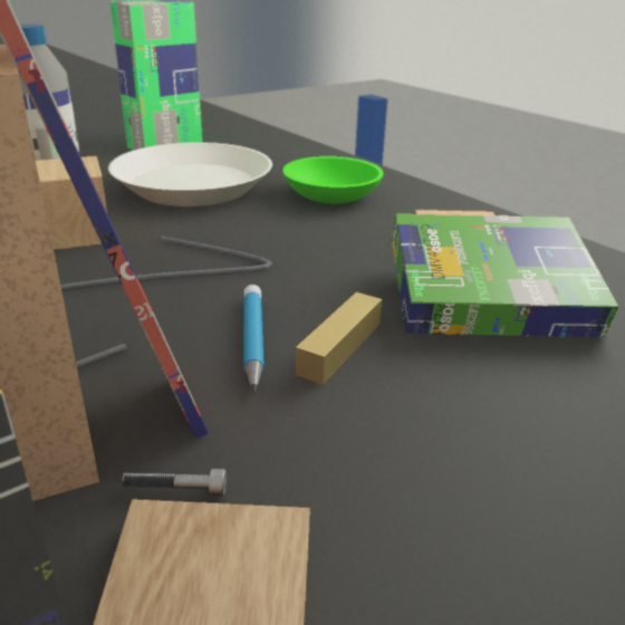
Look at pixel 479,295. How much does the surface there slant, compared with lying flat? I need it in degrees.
Approximately 12 degrees.
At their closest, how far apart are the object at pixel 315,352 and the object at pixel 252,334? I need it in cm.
Approximately 1.5 cm.
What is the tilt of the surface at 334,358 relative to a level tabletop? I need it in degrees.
Approximately 90 degrees.
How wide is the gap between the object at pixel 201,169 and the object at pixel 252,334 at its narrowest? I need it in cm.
Approximately 13.7 cm.
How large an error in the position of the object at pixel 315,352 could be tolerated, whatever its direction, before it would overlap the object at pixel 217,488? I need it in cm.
Approximately 7.2 cm.
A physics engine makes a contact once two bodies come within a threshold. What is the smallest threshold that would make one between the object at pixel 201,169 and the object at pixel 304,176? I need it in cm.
Approximately 1.1 cm.
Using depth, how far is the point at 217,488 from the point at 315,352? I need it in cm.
Approximately 8.3 cm.
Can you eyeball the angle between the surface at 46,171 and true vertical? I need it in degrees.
Approximately 90 degrees.
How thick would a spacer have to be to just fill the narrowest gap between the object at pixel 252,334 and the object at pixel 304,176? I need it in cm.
Approximately 14.3 cm.
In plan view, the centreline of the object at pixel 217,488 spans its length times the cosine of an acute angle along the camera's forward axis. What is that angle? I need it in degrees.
Approximately 90 degrees.
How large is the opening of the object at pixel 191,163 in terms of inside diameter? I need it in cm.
Approximately 12.7 cm.
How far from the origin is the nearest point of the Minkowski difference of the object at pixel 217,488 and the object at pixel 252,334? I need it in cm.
Approximately 4.9 cm.
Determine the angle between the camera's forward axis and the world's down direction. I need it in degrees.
Approximately 60 degrees.
